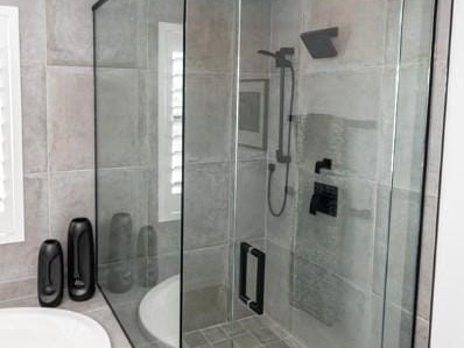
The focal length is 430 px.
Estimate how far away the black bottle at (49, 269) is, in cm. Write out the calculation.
Opposite edges: (50, 239), (50, 308)
Actual size ~ 36.0 cm
Size in pixels = 308 - 239 = 69 px
Depth = focal length * actual size / size in pixels = 430 * 36.0 / 69 = 224.3 cm
